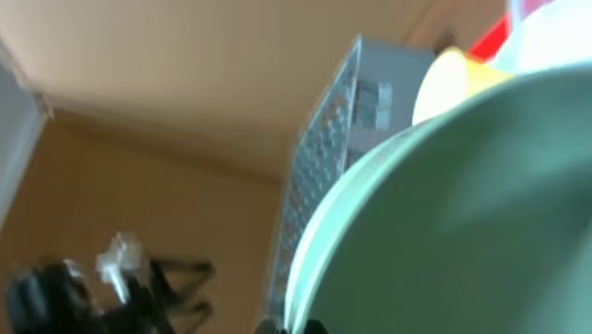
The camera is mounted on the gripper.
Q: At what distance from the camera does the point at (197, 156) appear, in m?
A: about 1.321 meters
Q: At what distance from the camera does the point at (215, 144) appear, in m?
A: about 1.331 meters
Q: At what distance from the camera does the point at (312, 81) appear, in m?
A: about 0.961 meters
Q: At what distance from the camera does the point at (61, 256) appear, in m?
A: about 1.158 meters
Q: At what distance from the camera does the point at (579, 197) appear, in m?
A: about 0.132 meters
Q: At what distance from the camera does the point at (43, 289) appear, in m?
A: about 0.544 meters
